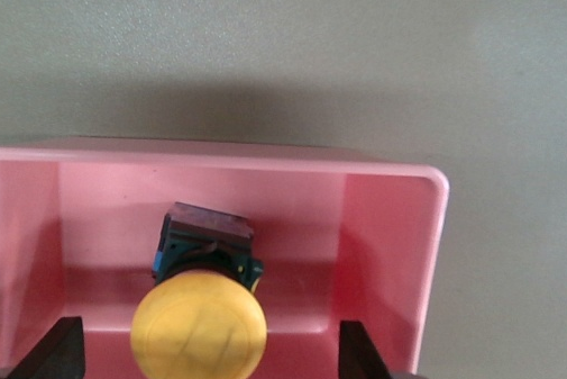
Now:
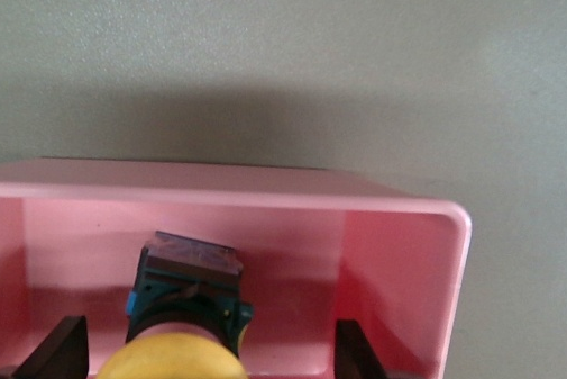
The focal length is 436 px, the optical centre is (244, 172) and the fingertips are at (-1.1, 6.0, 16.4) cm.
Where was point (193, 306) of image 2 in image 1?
[213, 259]
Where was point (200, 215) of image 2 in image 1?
[214, 186]
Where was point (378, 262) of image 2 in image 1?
[372, 225]
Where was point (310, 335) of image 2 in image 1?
[312, 299]
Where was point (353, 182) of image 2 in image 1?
[352, 153]
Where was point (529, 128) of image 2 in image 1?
[517, 105]
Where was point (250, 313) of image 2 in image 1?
[261, 268]
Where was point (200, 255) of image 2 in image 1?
[215, 222]
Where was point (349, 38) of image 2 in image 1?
[353, 28]
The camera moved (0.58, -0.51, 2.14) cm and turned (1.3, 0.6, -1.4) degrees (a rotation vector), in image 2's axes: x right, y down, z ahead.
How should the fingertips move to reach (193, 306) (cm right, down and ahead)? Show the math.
Match in image 1: (213, 259)
Lens distortion: small
Corrected for the turn = (213, 259) rotated by (-1.3, -0.6, 1.4) degrees = (206, 269)
Parallax in y = 269 − 306 = -37 px
Pixels from centre = 269 − 172 = 97 px
Depth = (focal length × move down − pixels from centre × move ahead) / parallax = (436 × (-0.51) − 97 × 2.14) / (-37) = (-222.36 − 207.58) / (-37) = -429.94 / (-37) = 11.6 cm
Right of the camera = (x − centre x) × depth / focal length = (193 − 244) × 11.6 / 436 = -1.4 cm
Down from the camera = (y − centre y) × depth / focal length = (306 − 172) × 11.6 / 436 = 3.6 cm
Offset = (right, down, depth) − fingertips = (-1.4, 3.6, 11.6) − (-1.1, 6.0, 16.4) = (-0.3, -2.4, -4.8) cm
Is that point where the fingertips would close? no
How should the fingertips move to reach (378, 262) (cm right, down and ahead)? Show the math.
Match in image 1: (372, 225)
Lens distortion: small
Corrected for the turn = (372, 225) rotated by (-1.3, -0.6, 1.4) degrees = (366, 238)
Parallax in y = 238 − 262 = -24 px
Pixels from centre = 238 − 172 = 66 px
Depth = (focal length × move down − pixels from centre × move ahead) / parallax = (436 × (-0.51) − 66 × 2.14) / (-24) = (-222.36 − 141.24) / (-24) = -363.6 / (-24) = 15.2 cm
Right of the camera = (x − centre x) × depth / focal length = (378 − 244) × 15.2 / 436 = 4.7 cm
Down from the camera = (y − centre y) × depth / focal length = (262 − 172) × 15.2 / 436 = 3.1 cm
Offset = (right, down, depth) − fingertips = (4.7, 3.1, 15.2) − (-1.1, 6.0, 16.4) = (5.8, -2.9, -1.2) cm
Is that point where the fingertips would close? no
